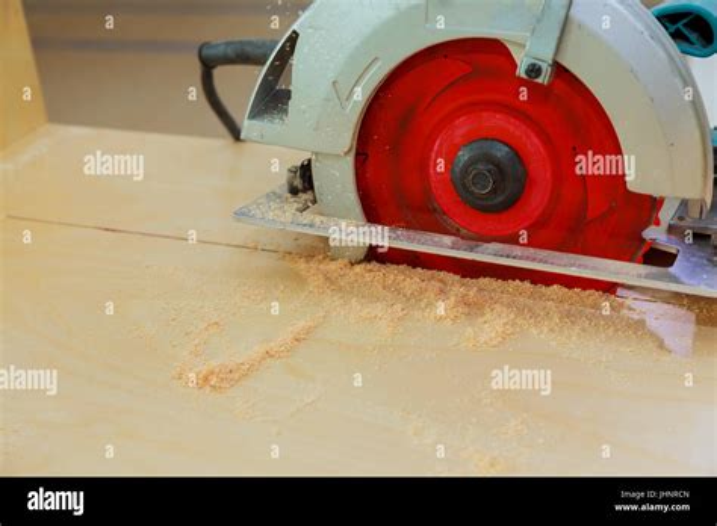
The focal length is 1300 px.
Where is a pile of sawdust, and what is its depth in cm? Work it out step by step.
Pixel: (468, 304)
Opposite edges: (289, 262), (658, 340)
Size in the image = sqrt((658 - 289)**2 + (340 - 262)**2) = 377 px
Actual size ~ 20.9 cm
Distance from the camera = focal length * actual size / size in the image = 1300 * 20.9 / 377 = 72.1 cm
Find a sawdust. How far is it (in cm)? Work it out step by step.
Pixel: (244, 365)
Opposite edges: (186, 384), (318, 324)
Size in the image = sqrt((318 - 186)**2 + (384 - 324)**2) = 145 px
Actual size ~ 7.5 cm
Distance from the camera = focal length * actual size / size in the image = 1300 * 7.5 / 145 = 67.2 cm
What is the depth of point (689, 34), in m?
0.70
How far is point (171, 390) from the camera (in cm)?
66.5
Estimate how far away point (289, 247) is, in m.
0.79
